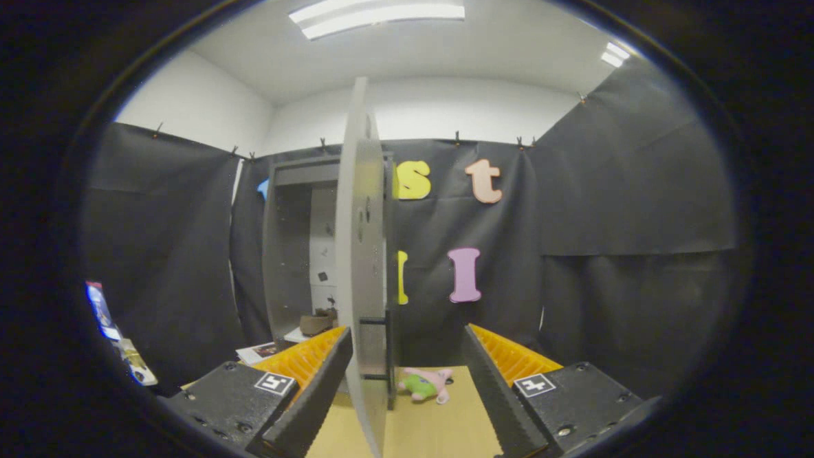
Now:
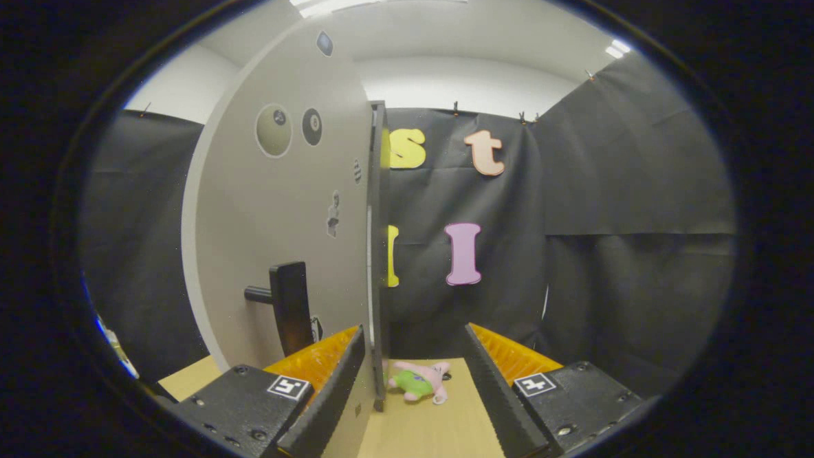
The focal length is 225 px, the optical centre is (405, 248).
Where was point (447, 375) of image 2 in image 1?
[450, 380]
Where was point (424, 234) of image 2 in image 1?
[430, 258]
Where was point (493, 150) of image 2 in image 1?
[492, 178]
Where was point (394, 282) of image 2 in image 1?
[404, 300]
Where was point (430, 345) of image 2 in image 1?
[437, 355]
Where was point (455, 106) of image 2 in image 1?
[457, 135]
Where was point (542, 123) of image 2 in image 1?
[538, 148]
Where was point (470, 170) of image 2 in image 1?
[471, 199]
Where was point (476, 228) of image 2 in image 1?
[476, 252]
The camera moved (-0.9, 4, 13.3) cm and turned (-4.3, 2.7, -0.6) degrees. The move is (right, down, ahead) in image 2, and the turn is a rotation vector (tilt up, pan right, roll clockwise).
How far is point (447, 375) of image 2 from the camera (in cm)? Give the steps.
Match in image 1: (450, 380)
Lens distortion: too large to triangulate
Estimated depth: about 70.0 cm
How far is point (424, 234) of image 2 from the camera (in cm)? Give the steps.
Match in image 1: (430, 258)
Lens distortion: small
With the camera's turn undone = (430, 258) rotated by (4.3, -2.7, 0.6) degrees = (419, 241)
Disparity in y = 241 - 234 = 7 px, too small to triangulate
Estimated depth: about 95.1 cm
